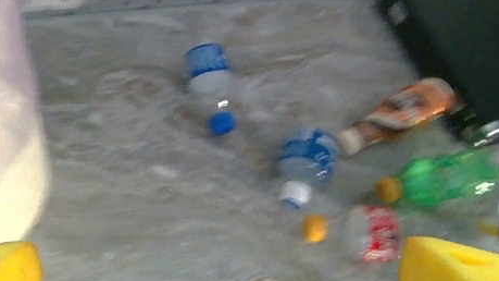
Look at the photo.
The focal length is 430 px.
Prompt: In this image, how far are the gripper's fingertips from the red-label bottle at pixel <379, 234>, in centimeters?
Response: 41.8 cm.

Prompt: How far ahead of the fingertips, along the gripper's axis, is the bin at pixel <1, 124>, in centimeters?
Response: 15.5 cm.

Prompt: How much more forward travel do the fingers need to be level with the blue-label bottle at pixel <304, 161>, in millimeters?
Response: 346 mm.

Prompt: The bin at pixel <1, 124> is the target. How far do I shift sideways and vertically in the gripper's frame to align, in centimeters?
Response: Left 13.0 cm, down 5.1 cm.

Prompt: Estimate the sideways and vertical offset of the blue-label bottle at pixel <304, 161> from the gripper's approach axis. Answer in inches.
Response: Right 4.0 in, down 7.9 in.

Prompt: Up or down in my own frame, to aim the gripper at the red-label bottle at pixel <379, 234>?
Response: Down.

